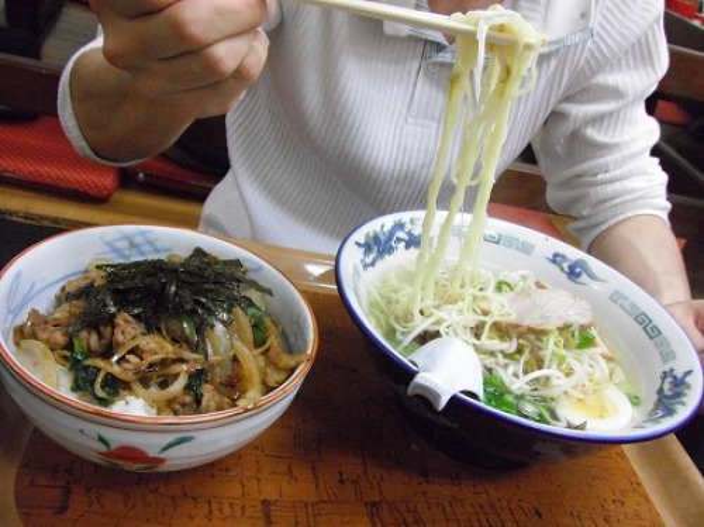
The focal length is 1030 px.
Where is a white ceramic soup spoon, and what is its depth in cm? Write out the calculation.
Position in the image: (445, 371)
Edge pixels: (413, 378), (480, 367)
Size in pixels = sqrt((480 - 413)^2 + (378 - 367)^2) = 68 px
True size: about 3.8 cm
Distance from the camera = focal length * true size / size in pixels = 1030 * 3.8 / 68 = 57.6 cm
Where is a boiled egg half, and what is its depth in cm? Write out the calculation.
Position in the image: (599, 410)
Edge pixels: (559, 412), (632, 409)
Size in pixels = sqrt((632 - 559)^2 + (412 - 409)^2) = 73 px
True size: about 4.3 cm
Distance from the camera = focal length * true size / size in pixels = 1030 * 4.3 / 73 = 60.7 cm
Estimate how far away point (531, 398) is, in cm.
61.1
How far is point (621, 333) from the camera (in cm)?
67.6
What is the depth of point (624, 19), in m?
0.809
